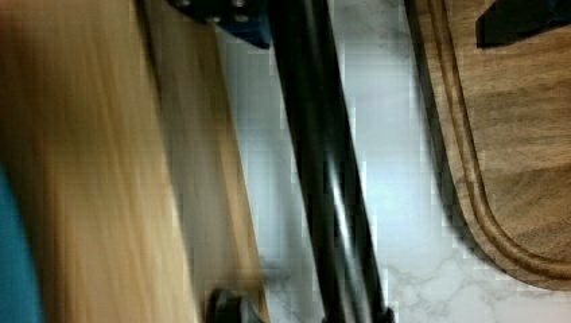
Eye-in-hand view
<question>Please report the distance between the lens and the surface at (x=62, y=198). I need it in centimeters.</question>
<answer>Its depth is about 9.6 cm.</answer>
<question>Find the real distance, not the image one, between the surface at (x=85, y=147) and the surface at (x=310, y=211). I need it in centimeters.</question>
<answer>My estimate is 7.3 cm.</answer>
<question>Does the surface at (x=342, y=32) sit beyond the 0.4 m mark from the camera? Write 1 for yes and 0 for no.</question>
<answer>0</answer>
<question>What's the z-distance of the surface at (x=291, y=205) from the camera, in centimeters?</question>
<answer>22.6 cm from the camera.</answer>
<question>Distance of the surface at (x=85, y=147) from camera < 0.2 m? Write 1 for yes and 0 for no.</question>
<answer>1</answer>
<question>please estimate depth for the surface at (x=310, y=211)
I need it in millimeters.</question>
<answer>141 mm from the camera.</answer>
